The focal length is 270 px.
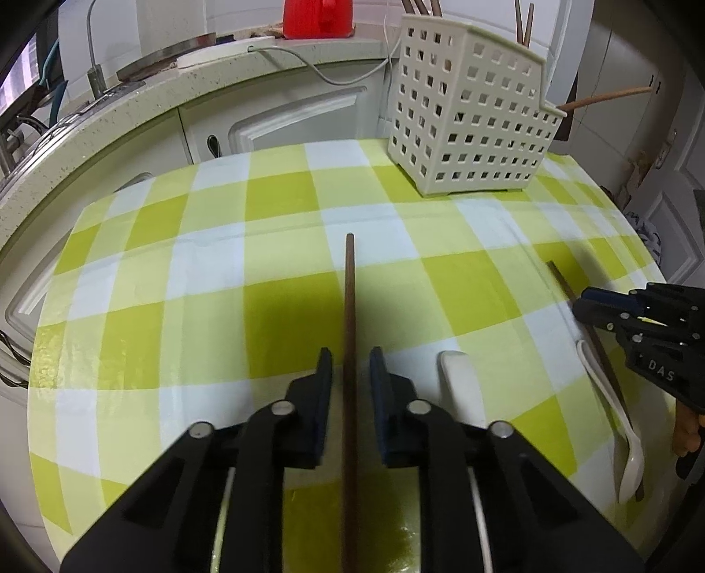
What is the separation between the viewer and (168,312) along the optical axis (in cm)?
14.0

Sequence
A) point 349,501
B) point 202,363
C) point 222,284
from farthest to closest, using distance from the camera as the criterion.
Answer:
point 222,284 > point 202,363 > point 349,501

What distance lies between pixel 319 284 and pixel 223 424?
9.4cm

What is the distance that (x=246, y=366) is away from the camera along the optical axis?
0.421 feet

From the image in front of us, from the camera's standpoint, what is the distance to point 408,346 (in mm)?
140

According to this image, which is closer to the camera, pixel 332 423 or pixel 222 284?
pixel 332 423

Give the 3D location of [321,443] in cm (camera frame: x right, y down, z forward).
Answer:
(-0.9, 4.5, 7.1)

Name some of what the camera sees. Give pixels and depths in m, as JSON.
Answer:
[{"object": "dark chopstick", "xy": [349, 308], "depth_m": 0.151}, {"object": "worktop", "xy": [198, 265], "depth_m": 0.161}]

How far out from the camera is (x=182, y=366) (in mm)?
124

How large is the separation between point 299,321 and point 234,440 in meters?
0.08

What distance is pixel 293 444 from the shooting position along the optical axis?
0.07m

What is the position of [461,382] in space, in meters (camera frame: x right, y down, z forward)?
(0.053, 0.044, 0.116)

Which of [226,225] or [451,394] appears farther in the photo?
[226,225]

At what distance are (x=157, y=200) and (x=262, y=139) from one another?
9.58 inches

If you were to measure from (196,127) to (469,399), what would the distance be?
0.41 meters

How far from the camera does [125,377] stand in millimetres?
114

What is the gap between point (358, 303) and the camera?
0.501 feet

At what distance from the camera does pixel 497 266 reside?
17.7 centimetres
